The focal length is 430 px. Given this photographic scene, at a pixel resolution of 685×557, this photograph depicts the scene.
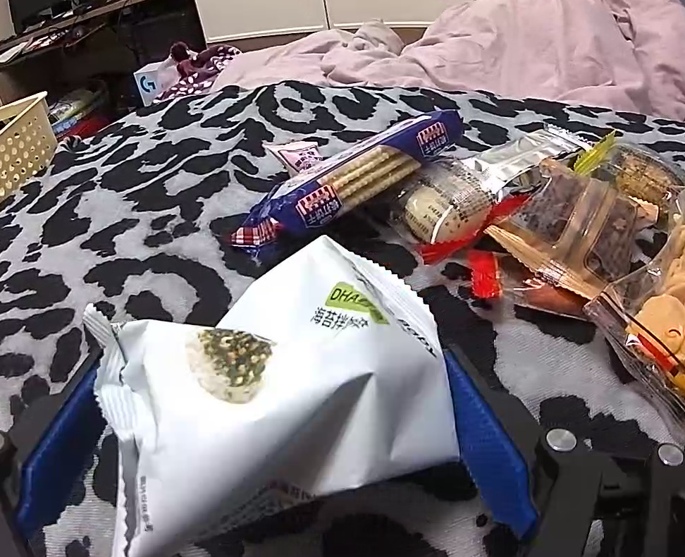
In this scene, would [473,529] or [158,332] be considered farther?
[473,529]

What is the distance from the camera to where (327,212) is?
0.568 ft

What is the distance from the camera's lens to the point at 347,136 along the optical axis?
0.275m

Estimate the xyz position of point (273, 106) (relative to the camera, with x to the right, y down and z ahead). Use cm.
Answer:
(-5.0, -12.8, 30.4)

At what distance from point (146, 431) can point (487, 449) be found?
0.070 meters

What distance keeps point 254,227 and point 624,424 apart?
0.169m

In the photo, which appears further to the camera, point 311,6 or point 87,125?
point 87,125

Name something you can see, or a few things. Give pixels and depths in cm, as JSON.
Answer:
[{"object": "leopard-print bed cover", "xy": [108, 218], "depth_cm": 23.0}, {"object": "white seaweed snack bag", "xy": [277, 394], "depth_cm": 8.2}]

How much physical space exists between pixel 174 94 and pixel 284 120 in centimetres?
105.9

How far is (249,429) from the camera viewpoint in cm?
7.7

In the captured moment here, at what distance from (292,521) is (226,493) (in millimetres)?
53

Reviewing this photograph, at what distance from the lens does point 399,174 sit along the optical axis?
0.190 m

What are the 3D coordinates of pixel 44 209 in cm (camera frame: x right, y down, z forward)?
(-20.9, -4.5, 25.1)

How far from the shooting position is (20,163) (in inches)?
11.68

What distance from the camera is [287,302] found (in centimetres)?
10.9

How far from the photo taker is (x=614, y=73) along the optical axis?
552 mm

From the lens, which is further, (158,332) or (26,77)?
(26,77)

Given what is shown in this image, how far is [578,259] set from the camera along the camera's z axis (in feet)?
0.493
